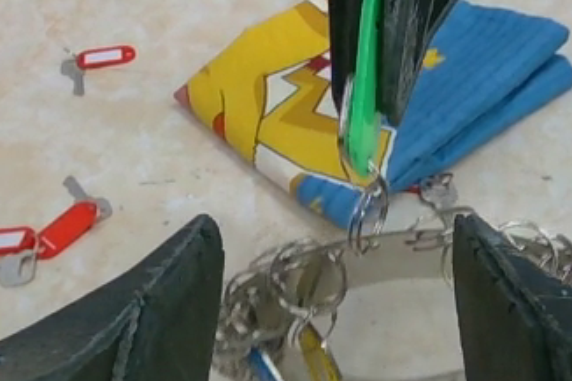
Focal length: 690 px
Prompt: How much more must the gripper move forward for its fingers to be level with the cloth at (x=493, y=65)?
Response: 27.5 centimetres

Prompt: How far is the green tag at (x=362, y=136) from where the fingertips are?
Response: 2.4 centimetres

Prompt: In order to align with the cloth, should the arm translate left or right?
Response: right

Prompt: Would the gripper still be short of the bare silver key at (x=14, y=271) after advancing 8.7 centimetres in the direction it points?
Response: yes

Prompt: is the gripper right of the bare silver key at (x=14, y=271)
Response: yes

